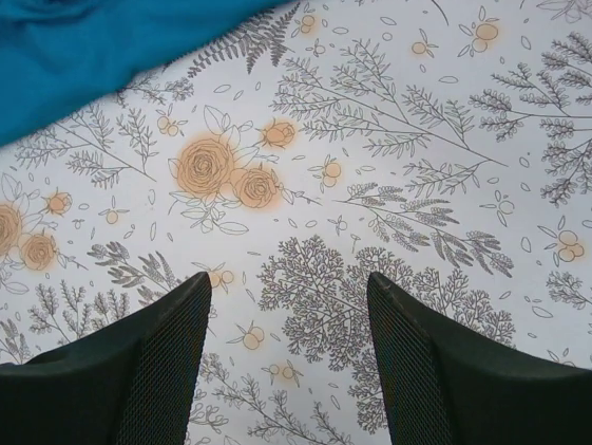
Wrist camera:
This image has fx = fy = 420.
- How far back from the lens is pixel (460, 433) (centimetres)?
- Approx. 6.7 centimetres
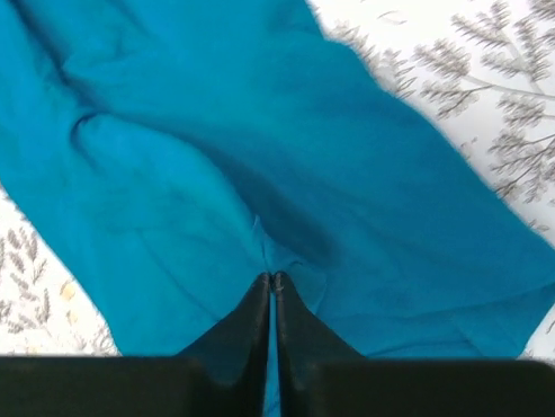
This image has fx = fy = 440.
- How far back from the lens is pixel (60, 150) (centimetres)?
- Approx. 25.7 centimetres
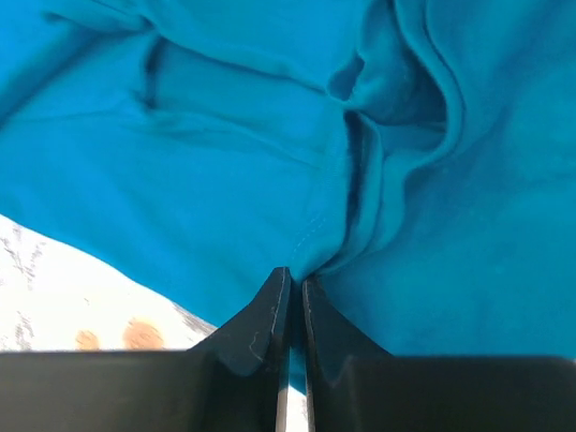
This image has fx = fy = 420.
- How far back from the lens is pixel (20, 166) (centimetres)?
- Approx. 24.2 centimetres
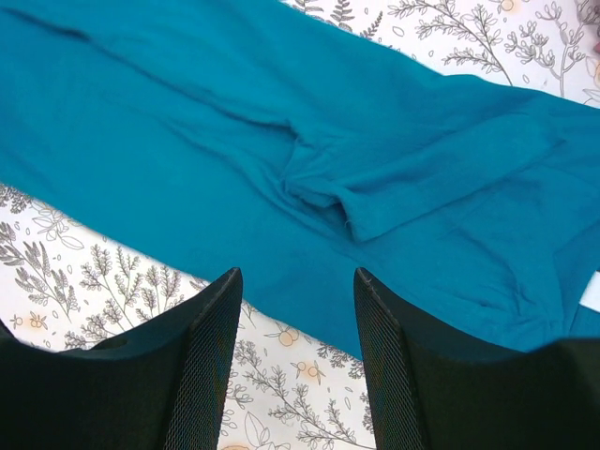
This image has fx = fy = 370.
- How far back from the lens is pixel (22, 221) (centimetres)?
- Approx. 29.2 centimetres
